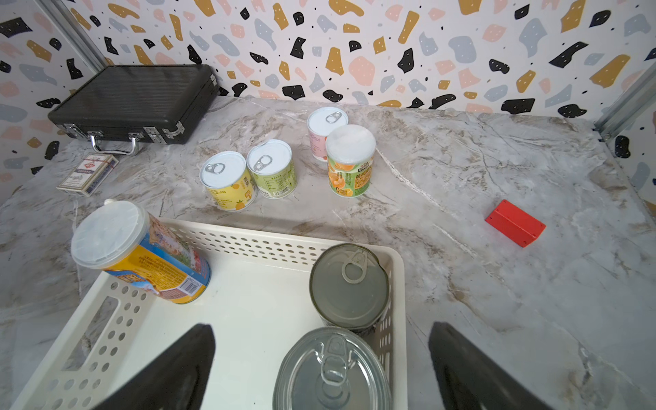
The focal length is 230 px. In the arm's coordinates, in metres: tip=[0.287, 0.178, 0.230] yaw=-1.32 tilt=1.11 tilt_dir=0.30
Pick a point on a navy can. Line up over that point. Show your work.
Navy can: at (350, 284)
Going straight down, the gripper lands at: (338, 360)
Gap right in the picture ≈ 0.013 m
Gap up in the picture ≈ 0.055 m
Picture right, in the arm's axes = (cos(yaw), sin(yaw)) = (cos(-1.32), sin(-1.32)) = (0.248, -0.969)
Picture up, in the arm's axes = (-sin(yaw), cos(yaw)) = (0.969, 0.248)
Move = gap right · picture right + gap up · picture up = 0.013 · (0.248, -0.969) + 0.055 · (0.969, 0.248) = (0.057, 0.001) m
Target = tip + move = (0.287, 0.178) + (0.057, 0.001) = (0.344, 0.179) m
Distance to move = √(0.057² + 0.001²) = 0.057 m
Lined up to begin with (within 0.02 m)? 0.057 ≥ 0.02, so no
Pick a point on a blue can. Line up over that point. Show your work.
Blue can: at (330, 372)
Going straight down, the gripper lands at: (338, 360)
Gap right in the picture ≈ -0.006 m
Gap up in the picture ≈ -0.008 m
Picture right, in the arm's axes = (cos(yaw), sin(yaw)) = (cos(-1.32), sin(-1.32)) = (0.248, -0.969)
Picture up, in the arm's axes = (-sin(yaw), cos(yaw)) = (0.969, 0.248)
Move = gap right · picture right + gap up · picture up = -0.006 · (0.248, -0.969) + (-0.008) · (0.969, 0.248) = (-0.009, 0.004) m
Target = tip + move = (0.287, 0.178) + (-0.009, 0.004) = (0.278, 0.182) m
Distance to move = √((-0.009)² + 0.004²) = 0.010 m
Lined up to begin with (within 0.02 m)? 0.010 < 0.02, so yes
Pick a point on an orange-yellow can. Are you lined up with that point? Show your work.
Orange-yellow can: at (142, 255)
Going straight down, the gripper lands at: (338, 360)
Gap right in the picture ≈ -0.193 m
Gap up in the picture ≈ 0.081 m
Picture right, in the arm's axes = (cos(yaw), sin(yaw)) = (cos(-1.32), sin(-1.32)) = (0.248, -0.969)
Picture up, in the arm's axes = (-sin(yaw), cos(yaw)) = (0.969, 0.248)
Move = gap right · picture right + gap up · picture up = -0.193 · (0.248, -0.969) + 0.081 · (0.969, 0.248) = (0.031, 0.207) m
Target = tip + move = (0.287, 0.178) + (0.031, 0.207) = (0.318, 0.385) m
Distance to move = √(0.031² + 0.207²) = 0.209 m
Lined up (within 0.02 m)? 0.209 ≥ 0.02, so no
